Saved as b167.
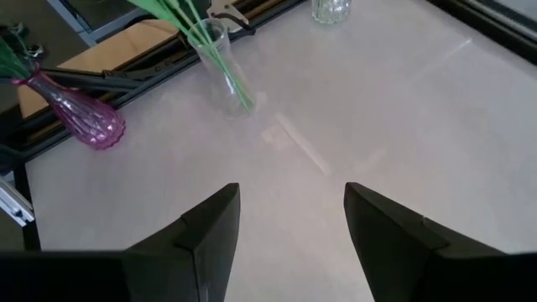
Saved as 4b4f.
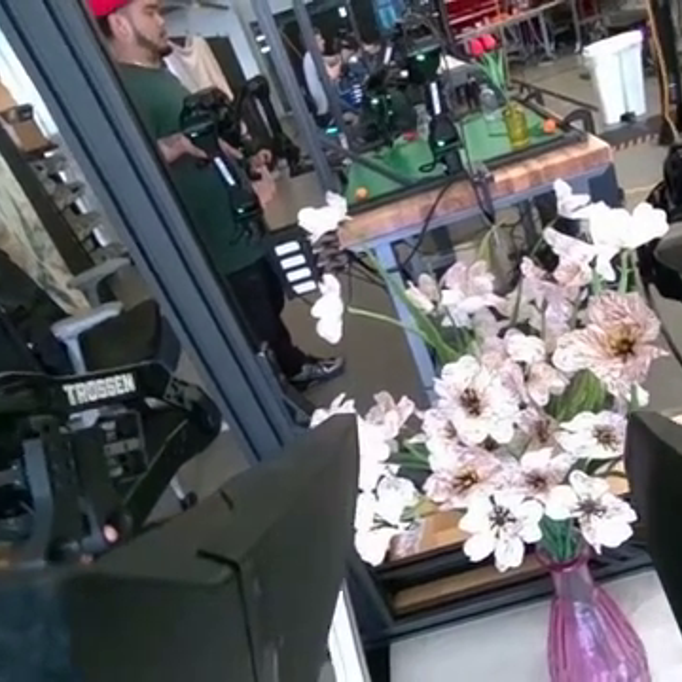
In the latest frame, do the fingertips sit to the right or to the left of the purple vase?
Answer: left
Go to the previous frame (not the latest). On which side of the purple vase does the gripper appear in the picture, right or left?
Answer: right
